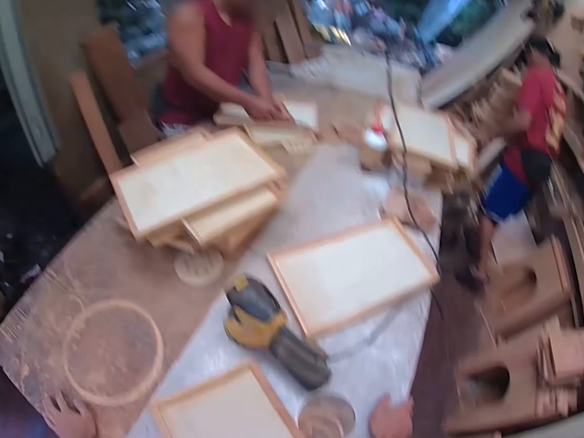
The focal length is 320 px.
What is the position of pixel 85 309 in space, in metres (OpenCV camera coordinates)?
(-0.502, 0.222, 0.648)

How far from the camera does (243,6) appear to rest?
1.10m

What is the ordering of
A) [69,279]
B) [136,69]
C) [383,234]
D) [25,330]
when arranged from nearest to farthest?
[25,330] → [69,279] → [383,234] → [136,69]

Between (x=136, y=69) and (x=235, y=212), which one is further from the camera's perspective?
(x=136, y=69)

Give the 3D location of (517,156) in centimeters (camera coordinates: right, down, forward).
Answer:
(119.4, -33.4, 137.2)

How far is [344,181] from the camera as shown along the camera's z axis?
1.04 meters

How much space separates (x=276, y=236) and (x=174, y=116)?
761 mm

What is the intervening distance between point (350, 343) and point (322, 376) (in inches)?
5.20

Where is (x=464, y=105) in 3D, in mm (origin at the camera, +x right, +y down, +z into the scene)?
(1661, -1086, 2628)

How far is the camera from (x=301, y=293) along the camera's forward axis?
2.389 ft

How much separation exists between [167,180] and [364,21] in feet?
24.66

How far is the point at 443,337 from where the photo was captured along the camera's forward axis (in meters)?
1.47

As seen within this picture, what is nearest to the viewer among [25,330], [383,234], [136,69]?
[25,330]

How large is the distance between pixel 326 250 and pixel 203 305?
0.34m

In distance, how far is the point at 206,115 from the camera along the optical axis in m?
1.20

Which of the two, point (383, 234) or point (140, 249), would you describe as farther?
point (383, 234)

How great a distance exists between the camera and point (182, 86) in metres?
1.18

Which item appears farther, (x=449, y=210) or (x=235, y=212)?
(x=449, y=210)

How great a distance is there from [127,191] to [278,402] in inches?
22.84

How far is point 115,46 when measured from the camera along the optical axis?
144.0 cm

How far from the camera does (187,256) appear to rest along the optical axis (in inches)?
31.27

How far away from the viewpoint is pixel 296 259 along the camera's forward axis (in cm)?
79.3

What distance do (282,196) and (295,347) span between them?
41.6 centimetres
